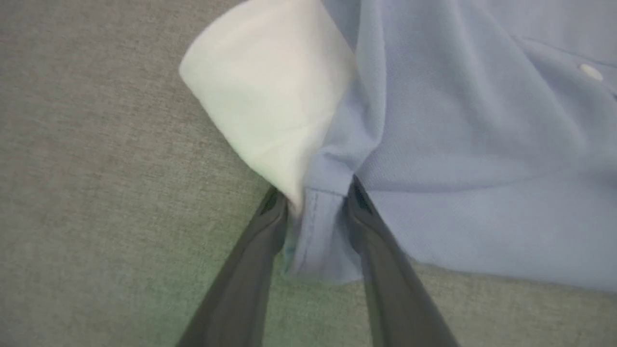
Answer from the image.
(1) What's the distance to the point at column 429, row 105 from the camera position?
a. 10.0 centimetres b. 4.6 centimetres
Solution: a. 10.0 centimetres
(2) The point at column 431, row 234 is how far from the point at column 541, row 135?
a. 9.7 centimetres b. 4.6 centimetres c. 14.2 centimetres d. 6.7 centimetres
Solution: d. 6.7 centimetres
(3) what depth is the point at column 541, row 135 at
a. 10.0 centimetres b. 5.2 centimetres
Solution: a. 10.0 centimetres
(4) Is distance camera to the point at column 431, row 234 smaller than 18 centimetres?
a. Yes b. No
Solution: a. Yes
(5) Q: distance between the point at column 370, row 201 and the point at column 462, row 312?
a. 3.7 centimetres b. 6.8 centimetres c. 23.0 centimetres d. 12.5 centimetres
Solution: b. 6.8 centimetres
